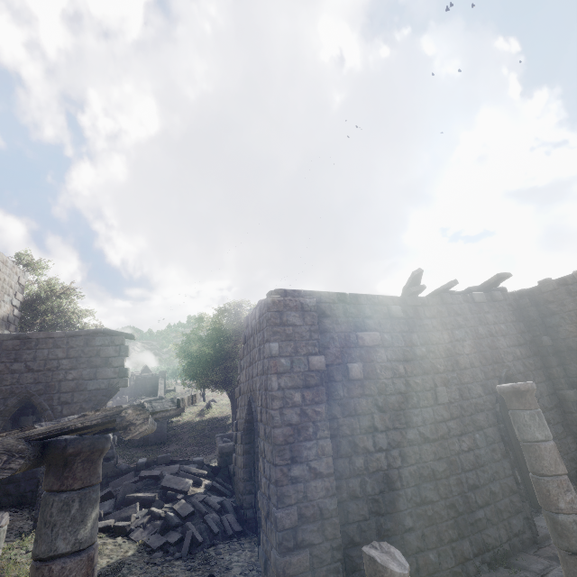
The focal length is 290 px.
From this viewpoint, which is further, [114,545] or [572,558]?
[114,545]

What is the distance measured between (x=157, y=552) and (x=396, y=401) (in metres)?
7.57

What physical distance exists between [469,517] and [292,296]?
6990 mm

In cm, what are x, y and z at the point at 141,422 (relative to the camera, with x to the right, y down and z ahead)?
(-144, 131, 281)

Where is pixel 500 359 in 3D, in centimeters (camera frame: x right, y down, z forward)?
(698, 233, 948)

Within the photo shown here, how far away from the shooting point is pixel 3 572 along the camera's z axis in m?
6.65

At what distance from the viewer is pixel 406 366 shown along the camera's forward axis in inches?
321

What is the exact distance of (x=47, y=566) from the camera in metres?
2.53

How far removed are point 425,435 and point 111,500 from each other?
10971 millimetres

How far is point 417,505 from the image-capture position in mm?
6793

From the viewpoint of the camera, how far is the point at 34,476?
11.7 metres

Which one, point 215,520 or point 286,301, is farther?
point 215,520

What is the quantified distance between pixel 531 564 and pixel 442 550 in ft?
7.15

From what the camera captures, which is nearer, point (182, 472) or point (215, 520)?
point (215, 520)

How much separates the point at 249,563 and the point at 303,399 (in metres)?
4.72

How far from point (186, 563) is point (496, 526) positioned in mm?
7834

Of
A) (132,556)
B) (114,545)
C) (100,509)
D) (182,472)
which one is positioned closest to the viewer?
(132,556)

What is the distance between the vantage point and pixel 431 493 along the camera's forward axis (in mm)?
7016

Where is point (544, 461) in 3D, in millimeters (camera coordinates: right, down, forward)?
(4289, 2887, 4824)

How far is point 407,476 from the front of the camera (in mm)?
6969

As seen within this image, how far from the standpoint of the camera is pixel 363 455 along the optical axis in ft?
22.3

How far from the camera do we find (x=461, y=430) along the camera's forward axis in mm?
7996

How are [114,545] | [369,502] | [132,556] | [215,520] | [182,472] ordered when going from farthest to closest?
1. [182,472]
2. [215,520]
3. [114,545]
4. [132,556]
5. [369,502]
